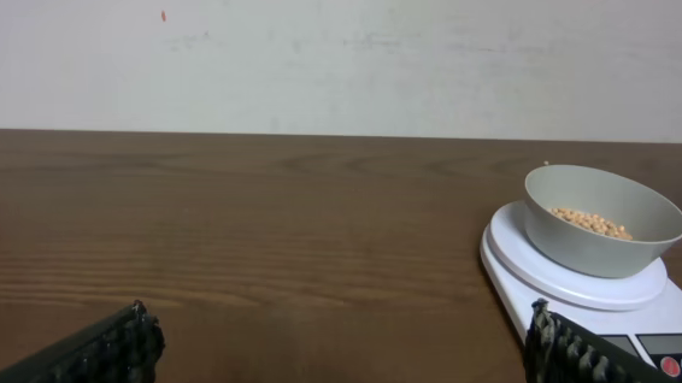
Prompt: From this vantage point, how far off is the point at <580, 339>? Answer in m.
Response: The point at <580, 339> sits about 0.078 meters away.

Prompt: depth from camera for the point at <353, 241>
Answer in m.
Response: About 0.389 meters from the camera.

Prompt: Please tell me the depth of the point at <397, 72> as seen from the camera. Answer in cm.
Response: The depth is 57.3 centimeters.

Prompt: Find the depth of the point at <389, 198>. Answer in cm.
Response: Approximately 46.4 centimeters.

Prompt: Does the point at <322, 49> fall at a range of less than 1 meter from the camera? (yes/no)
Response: Yes

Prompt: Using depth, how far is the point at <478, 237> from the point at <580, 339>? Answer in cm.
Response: Around 33.8 centimeters, point to point.

